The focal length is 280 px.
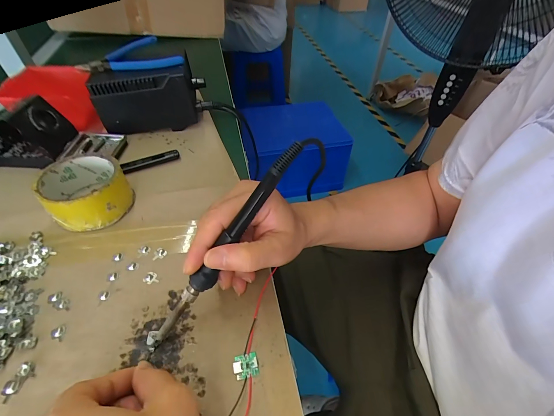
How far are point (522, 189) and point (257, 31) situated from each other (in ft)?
5.233

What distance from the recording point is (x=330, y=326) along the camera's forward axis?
388 mm

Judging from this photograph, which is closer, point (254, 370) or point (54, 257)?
point (254, 370)

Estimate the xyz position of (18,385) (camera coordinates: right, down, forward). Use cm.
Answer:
(-19.8, 13.6, 21.2)

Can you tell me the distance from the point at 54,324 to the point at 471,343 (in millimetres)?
398

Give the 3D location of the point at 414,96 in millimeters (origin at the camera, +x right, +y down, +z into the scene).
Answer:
(954, -772, 1919)

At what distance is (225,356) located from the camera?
232 mm

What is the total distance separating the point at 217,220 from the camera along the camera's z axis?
223 mm

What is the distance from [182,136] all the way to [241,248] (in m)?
0.297

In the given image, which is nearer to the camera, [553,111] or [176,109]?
[553,111]

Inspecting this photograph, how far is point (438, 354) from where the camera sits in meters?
0.303

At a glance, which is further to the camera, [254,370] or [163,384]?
[254,370]

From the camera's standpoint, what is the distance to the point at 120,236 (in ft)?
1.015

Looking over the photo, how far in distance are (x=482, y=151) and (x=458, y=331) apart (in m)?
0.189

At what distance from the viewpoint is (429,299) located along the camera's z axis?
0.337 m

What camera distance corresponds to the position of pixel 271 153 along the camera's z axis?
3.774ft

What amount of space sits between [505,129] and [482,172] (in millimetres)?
40

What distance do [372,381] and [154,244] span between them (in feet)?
1.031

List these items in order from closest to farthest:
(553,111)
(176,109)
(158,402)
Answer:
(158,402) → (553,111) → (176,109)

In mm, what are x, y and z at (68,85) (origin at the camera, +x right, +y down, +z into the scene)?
(-365, -214, 484)

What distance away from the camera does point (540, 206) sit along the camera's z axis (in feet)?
0.708

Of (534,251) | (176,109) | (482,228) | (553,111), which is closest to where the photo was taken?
(553,111)

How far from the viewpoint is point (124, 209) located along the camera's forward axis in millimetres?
329
